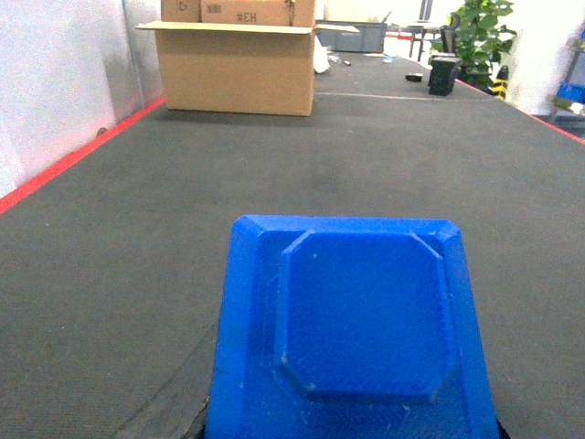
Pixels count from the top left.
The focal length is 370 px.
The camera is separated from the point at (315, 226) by 2.7 inches.
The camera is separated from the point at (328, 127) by 42.4 inches.
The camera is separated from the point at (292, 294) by 2.5 inches.
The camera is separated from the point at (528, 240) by 22.9 inches.
